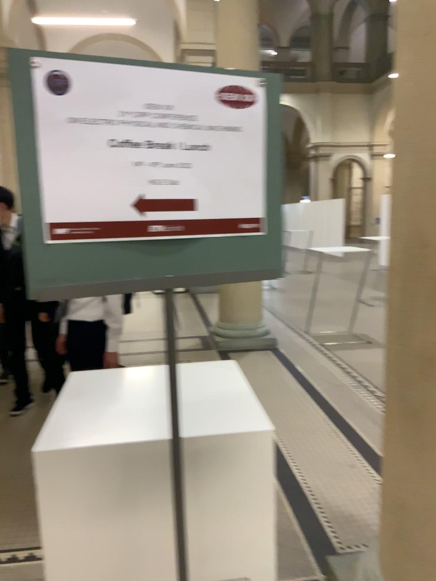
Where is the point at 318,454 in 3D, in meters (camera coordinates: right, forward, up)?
(0.64, 3.09, -1.07)

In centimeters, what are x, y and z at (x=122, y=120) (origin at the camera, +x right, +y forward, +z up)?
(-16, 84, 28)

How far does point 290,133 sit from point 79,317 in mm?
2166

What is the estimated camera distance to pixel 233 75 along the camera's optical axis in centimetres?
94

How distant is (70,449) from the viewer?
3.89 feet

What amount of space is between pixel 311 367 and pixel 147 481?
380cm

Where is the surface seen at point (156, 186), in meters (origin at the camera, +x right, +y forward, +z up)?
(-0.11, 0.89, 0.18)

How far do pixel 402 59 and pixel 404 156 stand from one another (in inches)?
10.9

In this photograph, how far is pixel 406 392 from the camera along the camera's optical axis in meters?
1.49

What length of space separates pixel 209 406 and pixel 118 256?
0.68 metres

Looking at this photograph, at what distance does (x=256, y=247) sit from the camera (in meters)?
0.96

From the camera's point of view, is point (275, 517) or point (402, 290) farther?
point (402, 290)

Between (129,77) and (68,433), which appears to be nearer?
(129,77)

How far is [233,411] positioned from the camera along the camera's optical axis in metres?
1.38

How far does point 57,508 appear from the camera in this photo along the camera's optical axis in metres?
1.20

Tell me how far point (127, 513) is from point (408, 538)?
0.93 m

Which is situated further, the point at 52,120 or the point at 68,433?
the point at 68,433

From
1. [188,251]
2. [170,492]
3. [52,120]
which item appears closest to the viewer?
[52,120]

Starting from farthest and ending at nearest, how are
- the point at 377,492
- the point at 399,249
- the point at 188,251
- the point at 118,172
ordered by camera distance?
the point at 377,492, the point at 399,249, the point at 188,251, the point at 118,172

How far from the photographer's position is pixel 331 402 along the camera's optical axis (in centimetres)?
393

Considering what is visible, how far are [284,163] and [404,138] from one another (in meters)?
0.62

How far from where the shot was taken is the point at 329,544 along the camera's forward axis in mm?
2207

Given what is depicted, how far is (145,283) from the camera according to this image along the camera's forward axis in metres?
0.87
